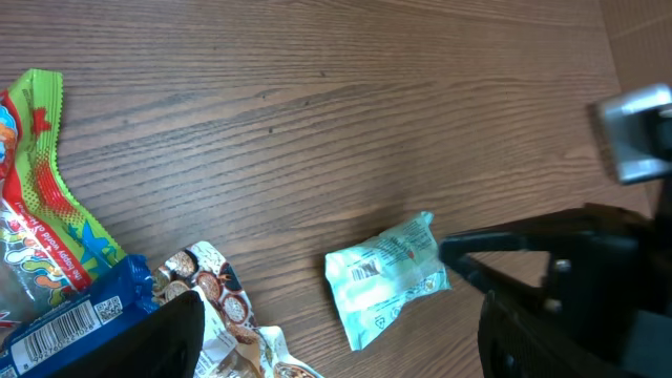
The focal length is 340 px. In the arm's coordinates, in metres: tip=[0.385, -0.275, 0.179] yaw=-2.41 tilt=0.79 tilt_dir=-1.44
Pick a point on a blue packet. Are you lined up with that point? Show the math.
Blue packet: pixel (47, 344)
Spot straight below the gripper: (218, 273)
Error right in the picture ≈ -0.085 m
Error up in the picture ≈ -0.031 m
Picture right, in the arm's axes = (cos(yaw), sin(yaw)) = (cos(-2.41), sin(-2.41)) = (-0.744, -0.668)
Picture up, in the arm's axes = (-sin(yaw), cos(yaw)) = (0.668, -0.744)
Move = error right * picture right + error up * picture up = -0.085 * (-0.744, -0.668) + (-0.031) * (0.668, -0.744) = (0.043, 0.080) m
New position = tip + move = (0.385, -0.275) + (0.043, 0.080) = (0.428, -0.195) m
Distance to move = sqrt(0.043^2 + 0.080^2) = 0.091 m
Lined up (within 0.02 m)? 0.091 >= 0.02, so no
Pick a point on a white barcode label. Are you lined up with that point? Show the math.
White barcode label: pixel (78, 321)
Spot straight below the gripper: (218, 273)
Error right in the picture ≈ -0.074 m
Error up in the picture ≈ -0.022 m
Picture right, in the arm's axes = (cos(yaw), sin(yaw)) = (cos(-2.41), sin(-2.41)) = (-0.744, -0.668)
Picture up, in the arm's axes = (-sin(yaw), cos(yaw)) = (0.668, -0.744)
Move = error right * picture right + error up * picture up = -0.074 * (-0.744, -0.668) + (-0.022) * (0.668, -0.744) = (0.040, 0.066) m
New position = tip + move = (0.385, -0.275) + (0.040, 0.066) = (0.425, -0.209) m
Distance to move = sqrt(0.040^2 + 0.066^2) = 0.077 m
Lined up (within 0.02 m)? 0.077 >= 0.02, so no
